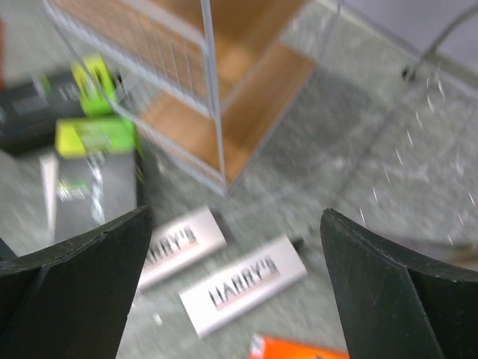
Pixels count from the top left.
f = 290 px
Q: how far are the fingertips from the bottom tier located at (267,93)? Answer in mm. 395
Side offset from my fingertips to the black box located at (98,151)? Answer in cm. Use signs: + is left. 19.1
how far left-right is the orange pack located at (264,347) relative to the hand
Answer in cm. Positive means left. -3.2
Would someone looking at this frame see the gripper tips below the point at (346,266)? no
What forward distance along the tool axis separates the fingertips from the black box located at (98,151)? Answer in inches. 7.6
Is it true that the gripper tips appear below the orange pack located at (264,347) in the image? no
